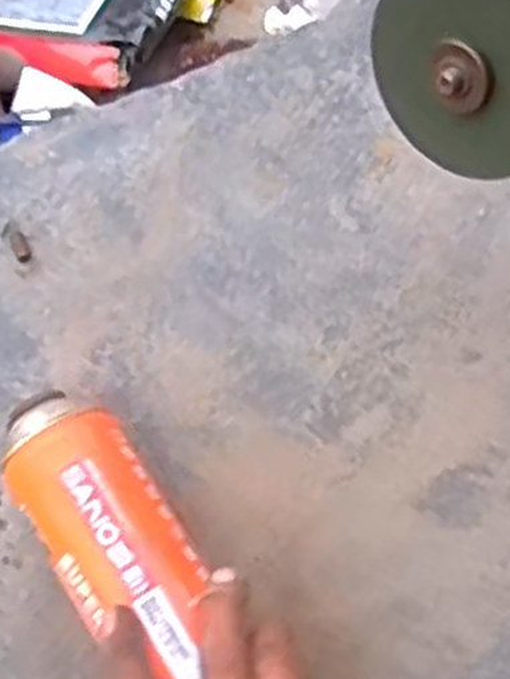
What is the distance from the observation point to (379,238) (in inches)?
21.62

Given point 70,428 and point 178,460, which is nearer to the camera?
point 70,428

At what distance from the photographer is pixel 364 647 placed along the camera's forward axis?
483mm

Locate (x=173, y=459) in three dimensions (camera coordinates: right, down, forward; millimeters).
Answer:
(-42, 62, 514)

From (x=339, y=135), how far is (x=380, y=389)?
15.0 centimetres

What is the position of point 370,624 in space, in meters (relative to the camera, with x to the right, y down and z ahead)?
(0.057, 0.141, 0.486)

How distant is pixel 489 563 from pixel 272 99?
0.931 ft

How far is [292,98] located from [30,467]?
0.259m

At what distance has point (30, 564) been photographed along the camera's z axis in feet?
1.647

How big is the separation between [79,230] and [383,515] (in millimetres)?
226

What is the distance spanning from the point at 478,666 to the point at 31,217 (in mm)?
333

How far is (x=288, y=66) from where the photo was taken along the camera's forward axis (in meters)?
0.583

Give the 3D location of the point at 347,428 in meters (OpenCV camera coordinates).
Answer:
(0.048, 0.046, 0.516)

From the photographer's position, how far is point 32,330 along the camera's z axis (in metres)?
0.538

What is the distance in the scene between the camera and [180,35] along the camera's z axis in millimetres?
733

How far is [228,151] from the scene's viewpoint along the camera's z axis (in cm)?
56.6

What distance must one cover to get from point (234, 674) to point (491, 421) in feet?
0.640

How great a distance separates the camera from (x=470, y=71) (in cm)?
39.0

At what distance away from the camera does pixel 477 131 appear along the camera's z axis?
0.409 metres
